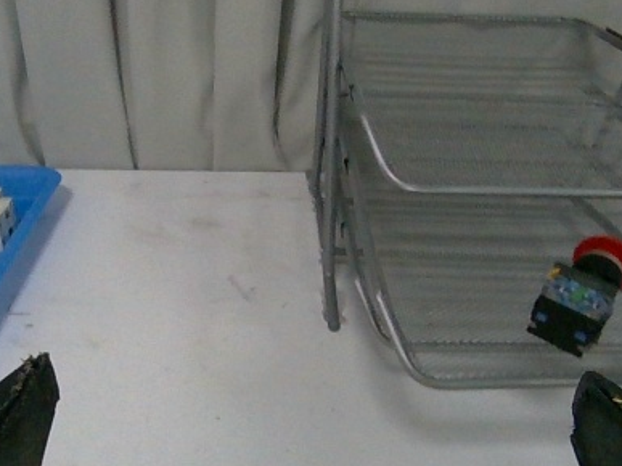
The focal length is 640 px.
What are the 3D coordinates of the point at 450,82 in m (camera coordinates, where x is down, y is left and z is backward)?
(-0.158, -0.145, -0.691)

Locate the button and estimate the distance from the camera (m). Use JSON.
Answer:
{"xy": [582, 294], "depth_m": 0.355}

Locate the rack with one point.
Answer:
[503,188]

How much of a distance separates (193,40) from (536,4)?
1.125ft

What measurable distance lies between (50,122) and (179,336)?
33.0 cm

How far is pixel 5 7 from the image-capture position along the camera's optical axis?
0.600 m

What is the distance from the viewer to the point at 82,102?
67.3 cm

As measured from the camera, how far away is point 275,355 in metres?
0.488

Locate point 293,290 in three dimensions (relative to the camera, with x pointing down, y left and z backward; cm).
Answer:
(5.0, 1.7, -56.5)

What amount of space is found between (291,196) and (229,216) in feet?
0.273

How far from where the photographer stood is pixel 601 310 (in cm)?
34.6

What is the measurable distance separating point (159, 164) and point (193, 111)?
0.082 m

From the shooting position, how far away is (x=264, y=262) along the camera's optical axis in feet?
1.971

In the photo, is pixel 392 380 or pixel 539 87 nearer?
pixel 392 380

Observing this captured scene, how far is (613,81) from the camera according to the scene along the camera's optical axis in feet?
2.298

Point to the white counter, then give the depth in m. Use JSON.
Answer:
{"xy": [200, 384], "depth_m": 0.456}

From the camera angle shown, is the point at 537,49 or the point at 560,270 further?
the point at 537,49

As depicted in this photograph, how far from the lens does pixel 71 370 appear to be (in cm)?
45.6

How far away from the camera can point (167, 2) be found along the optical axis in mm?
620
